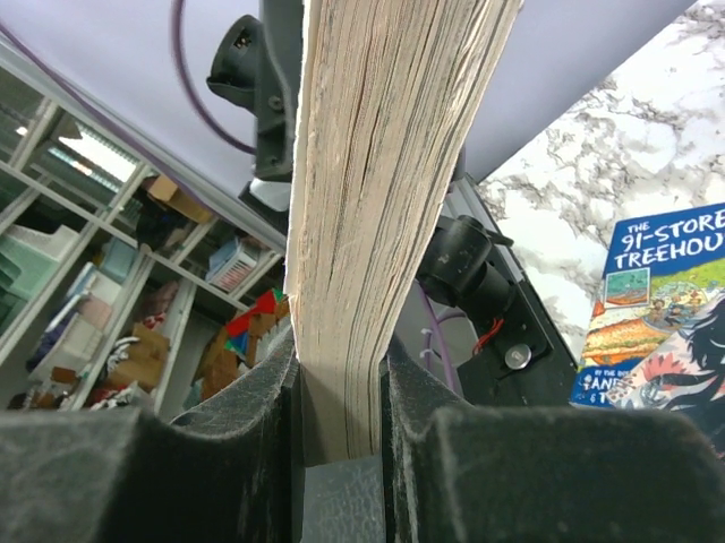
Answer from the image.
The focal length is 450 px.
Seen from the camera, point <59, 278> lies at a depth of 206.0 centimeters.
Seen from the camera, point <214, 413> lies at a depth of 7.8 centimeters.
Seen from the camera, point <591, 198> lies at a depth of 52.9 centimeters.
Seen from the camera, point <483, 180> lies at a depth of 75.3 centimeters.
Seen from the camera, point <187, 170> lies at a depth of 68.0 centimeters.
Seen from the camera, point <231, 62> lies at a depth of 29.5 centimeters.
